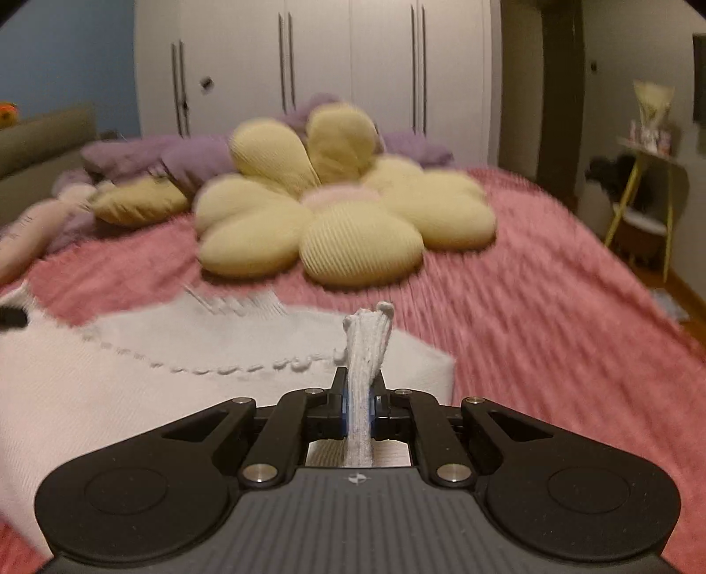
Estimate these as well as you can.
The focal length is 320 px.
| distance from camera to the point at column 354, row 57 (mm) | 1566 |
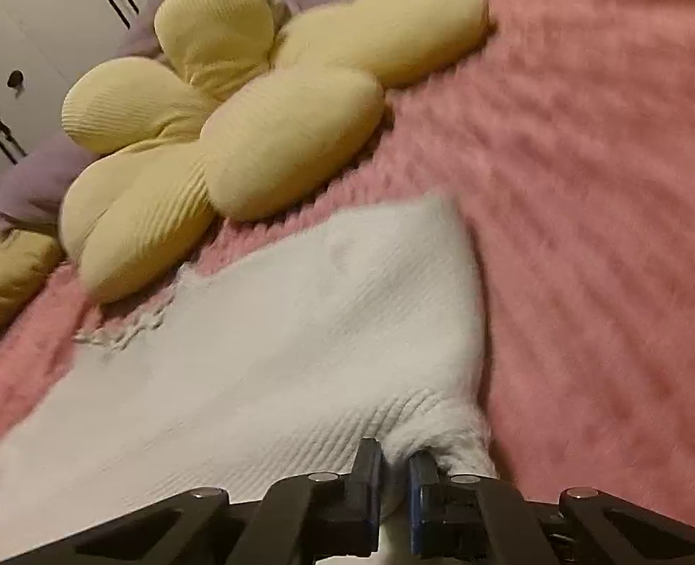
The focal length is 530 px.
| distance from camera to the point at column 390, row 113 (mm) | 383 |
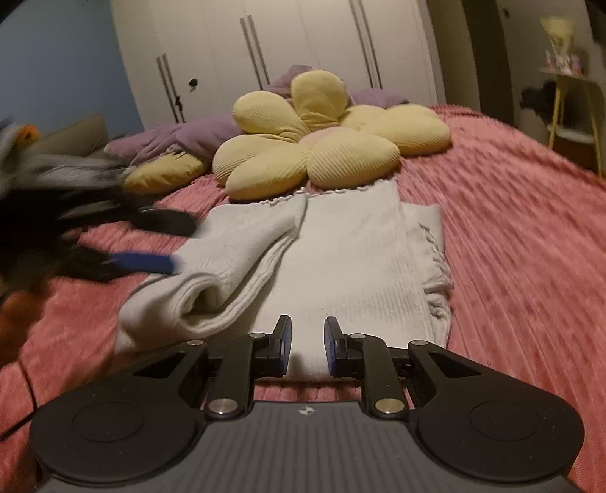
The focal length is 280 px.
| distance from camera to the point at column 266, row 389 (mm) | 161 |
